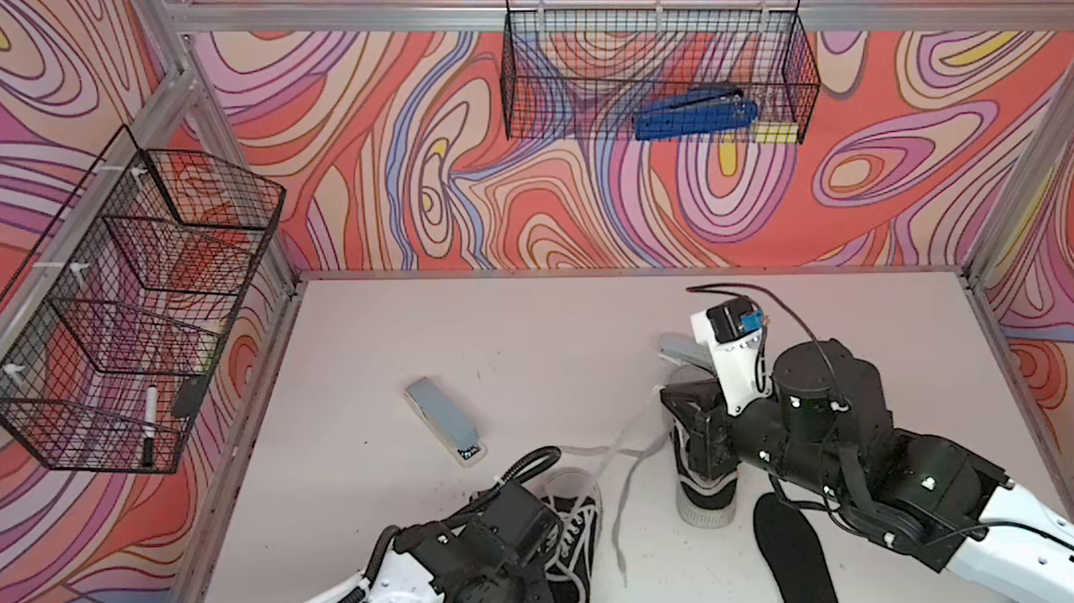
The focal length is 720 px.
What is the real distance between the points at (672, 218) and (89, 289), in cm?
79.9
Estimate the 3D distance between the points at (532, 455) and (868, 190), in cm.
75.5
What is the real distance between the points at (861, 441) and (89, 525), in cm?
81.0
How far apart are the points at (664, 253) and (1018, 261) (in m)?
0.56
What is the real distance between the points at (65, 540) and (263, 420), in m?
0.31
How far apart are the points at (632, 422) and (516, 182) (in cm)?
54.7
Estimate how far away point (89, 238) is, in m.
0.74
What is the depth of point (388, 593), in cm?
54.9
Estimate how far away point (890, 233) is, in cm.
121.4
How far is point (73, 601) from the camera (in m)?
0.77
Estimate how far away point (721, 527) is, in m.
0.92
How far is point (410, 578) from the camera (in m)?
0.56
